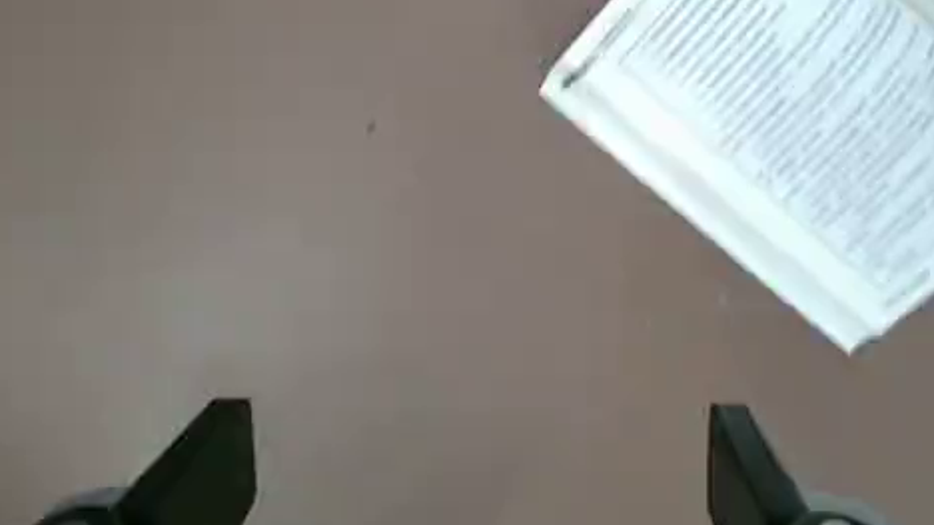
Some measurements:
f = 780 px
**Is the book on the left or right of the gripper as seen in the photo?**
right

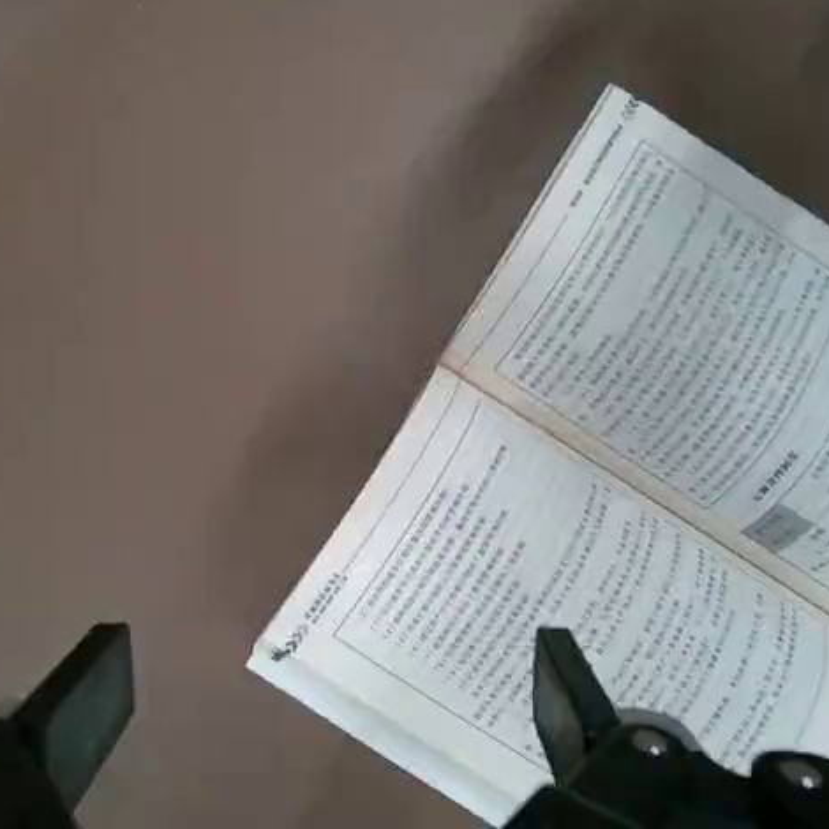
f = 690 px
**Is the book at 653,494 on the left or right of the gripper as seen in the photo?**
right

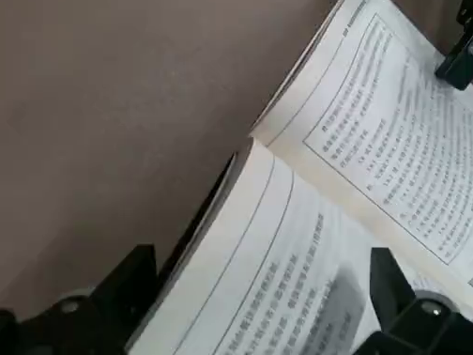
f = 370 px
**Is the book at 396,130 on the left or right of the gripper as seen in the photo?**
right

